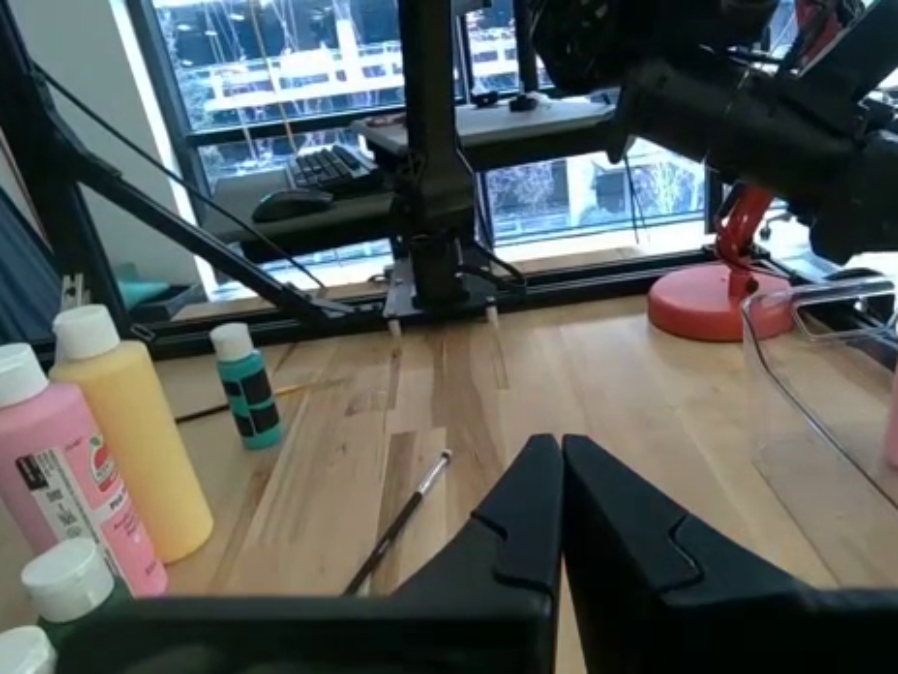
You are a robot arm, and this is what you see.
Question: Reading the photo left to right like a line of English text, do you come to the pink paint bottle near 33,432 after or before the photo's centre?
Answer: Before

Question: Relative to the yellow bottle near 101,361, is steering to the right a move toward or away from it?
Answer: Away from

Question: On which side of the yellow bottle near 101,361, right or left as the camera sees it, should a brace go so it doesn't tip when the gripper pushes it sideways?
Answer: Left

